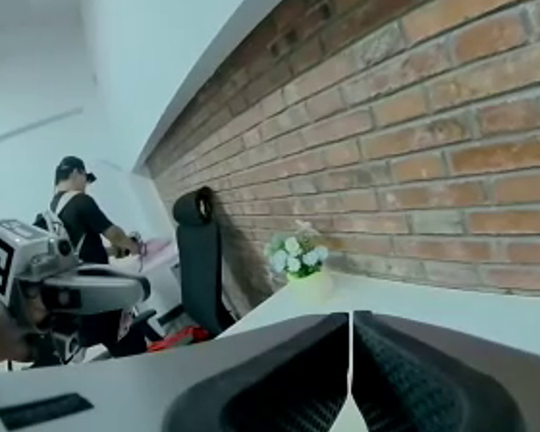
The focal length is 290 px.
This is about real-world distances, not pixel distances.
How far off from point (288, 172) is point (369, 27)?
1.556 ft

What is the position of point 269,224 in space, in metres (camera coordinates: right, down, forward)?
(-0.005, 0.032, 1.098)

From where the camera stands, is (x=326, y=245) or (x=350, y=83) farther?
(x=326, y=245)

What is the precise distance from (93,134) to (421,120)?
294.0 centimetres

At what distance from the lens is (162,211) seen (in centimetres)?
281.0

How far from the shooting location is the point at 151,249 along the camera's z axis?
232.6 cm

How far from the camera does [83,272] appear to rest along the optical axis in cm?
33.4

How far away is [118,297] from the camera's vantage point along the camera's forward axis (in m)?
0.286

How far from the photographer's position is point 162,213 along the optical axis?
9.219 feet

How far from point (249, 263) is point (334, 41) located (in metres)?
1.143

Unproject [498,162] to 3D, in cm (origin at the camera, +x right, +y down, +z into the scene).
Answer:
(34.7, -7.5, 35.4)

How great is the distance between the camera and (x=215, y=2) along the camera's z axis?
1.746 feet

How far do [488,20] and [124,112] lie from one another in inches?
78.42

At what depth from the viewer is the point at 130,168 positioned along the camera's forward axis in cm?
251.5

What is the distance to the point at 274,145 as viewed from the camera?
84.0 centimetres

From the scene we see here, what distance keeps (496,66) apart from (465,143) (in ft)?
0.440

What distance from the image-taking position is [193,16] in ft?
2.053

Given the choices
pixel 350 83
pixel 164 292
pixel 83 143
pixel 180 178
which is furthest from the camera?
pixel 164 292

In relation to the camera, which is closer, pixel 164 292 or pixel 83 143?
pixel 83 143

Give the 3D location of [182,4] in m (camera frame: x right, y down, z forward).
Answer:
(-0.252, -0.521, 0.648)

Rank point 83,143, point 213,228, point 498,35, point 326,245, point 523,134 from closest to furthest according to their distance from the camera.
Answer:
point 498,35
point 523,134
point 326,245
point 213,228
point 83,143

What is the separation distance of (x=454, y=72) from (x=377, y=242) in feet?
1.406

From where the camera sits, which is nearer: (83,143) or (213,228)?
(213,228)
